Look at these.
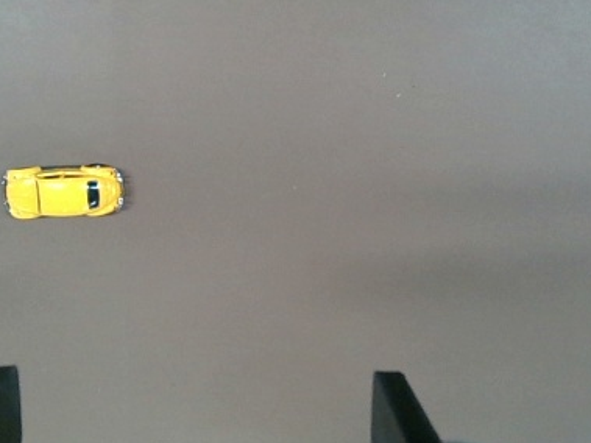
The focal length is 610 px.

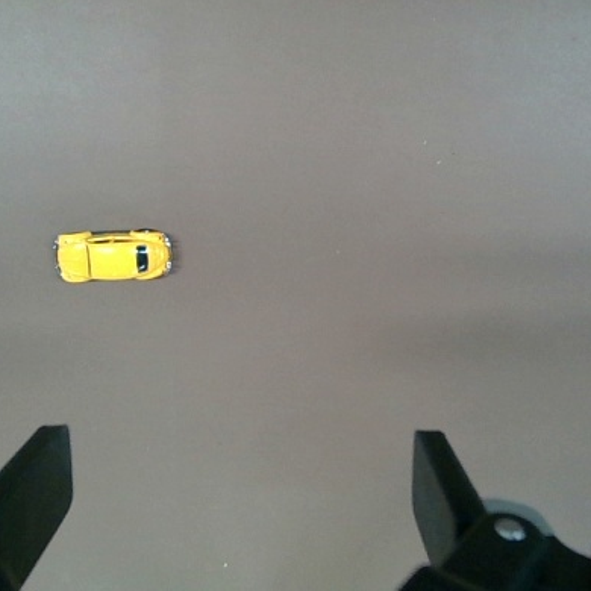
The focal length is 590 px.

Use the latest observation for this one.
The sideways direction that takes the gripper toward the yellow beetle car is left.
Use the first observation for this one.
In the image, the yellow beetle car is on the left.
